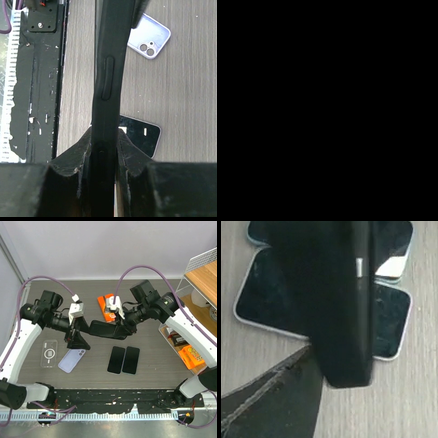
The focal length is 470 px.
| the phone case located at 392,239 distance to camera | 45.0 cm. |
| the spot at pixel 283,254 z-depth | 8.6 cm. |
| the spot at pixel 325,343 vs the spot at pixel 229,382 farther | The spot at pixel 229,382. |
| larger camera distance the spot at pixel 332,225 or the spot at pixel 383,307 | The spot at pixel 383,307. |
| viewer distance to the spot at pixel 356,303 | 9.7 cm. |
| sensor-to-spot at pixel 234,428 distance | 9.3 cm. |
